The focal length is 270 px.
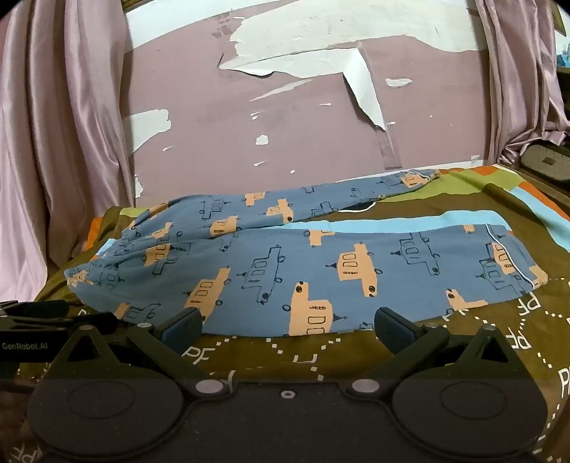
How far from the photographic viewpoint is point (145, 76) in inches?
17.56

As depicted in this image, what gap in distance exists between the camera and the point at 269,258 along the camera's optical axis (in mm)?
323

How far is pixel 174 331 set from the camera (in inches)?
3.60

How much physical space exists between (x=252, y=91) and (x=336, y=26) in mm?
240

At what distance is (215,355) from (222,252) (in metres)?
0.167

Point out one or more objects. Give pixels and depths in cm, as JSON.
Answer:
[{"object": "cuff", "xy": [509, 263], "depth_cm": 21.5}]

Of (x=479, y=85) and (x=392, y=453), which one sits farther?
(x=479, y=85)

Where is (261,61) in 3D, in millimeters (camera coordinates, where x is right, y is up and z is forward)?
(-57, 386, 455)

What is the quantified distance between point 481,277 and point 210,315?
0.280 meters

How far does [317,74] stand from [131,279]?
20.31 inches

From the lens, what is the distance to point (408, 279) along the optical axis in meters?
0.243

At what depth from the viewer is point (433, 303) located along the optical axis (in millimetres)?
208

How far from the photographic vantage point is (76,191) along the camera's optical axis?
50.4cm

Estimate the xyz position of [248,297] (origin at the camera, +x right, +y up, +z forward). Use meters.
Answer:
(-0.041, -0.053, 0.269)

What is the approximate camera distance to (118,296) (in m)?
0.303

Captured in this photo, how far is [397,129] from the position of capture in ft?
1.729

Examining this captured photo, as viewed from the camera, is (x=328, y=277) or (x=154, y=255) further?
(x=154, y=255)

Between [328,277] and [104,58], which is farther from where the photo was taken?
[104,58]
